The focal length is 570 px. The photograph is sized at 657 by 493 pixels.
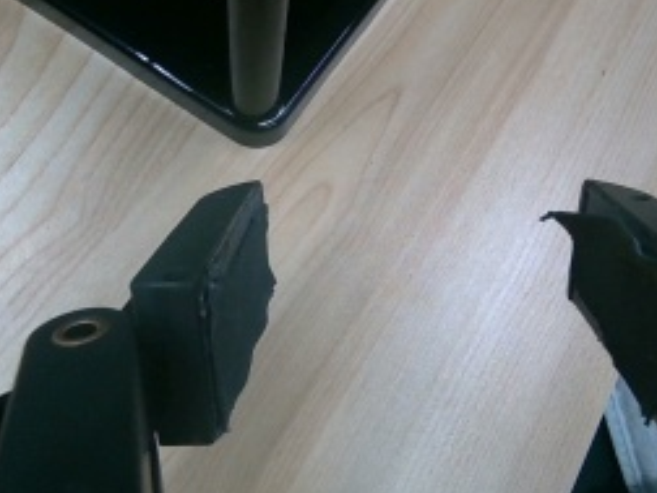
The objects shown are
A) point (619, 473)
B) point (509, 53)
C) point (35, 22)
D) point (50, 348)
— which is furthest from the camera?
point (619, 473)

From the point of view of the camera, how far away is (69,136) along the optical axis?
0.19 meters

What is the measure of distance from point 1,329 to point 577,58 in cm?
23.5

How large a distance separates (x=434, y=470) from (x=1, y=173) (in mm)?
168

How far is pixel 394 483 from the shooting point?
0.18 metres

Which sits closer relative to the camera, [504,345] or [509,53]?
[504,345]

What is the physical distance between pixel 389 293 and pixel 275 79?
7.9 centimetres

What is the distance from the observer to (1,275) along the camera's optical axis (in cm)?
18.1

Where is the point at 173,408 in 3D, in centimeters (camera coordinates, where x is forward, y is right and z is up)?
(8.1, -2.1, -2.2)

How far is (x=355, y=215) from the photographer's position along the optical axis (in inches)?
7.84

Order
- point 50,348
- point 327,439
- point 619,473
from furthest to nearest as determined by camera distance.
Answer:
point 619,473 → point 327,439 → point 50,348

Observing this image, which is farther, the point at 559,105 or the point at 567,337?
the point at 559,105

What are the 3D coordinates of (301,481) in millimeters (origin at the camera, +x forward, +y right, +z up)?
(175, -8, -72)

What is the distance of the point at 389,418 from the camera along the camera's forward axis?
0.18m

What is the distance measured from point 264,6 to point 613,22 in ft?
0.59

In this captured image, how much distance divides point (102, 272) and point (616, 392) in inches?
9.20

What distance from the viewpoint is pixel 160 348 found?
0.08 m

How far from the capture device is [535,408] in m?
0.19

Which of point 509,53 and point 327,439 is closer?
point 327,439

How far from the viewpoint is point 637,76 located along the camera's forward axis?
23.2 cm

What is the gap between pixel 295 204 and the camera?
0.20 metres

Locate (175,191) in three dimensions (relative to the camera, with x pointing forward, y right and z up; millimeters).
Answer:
(194, -50, 18)

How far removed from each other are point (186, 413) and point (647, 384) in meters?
0.07
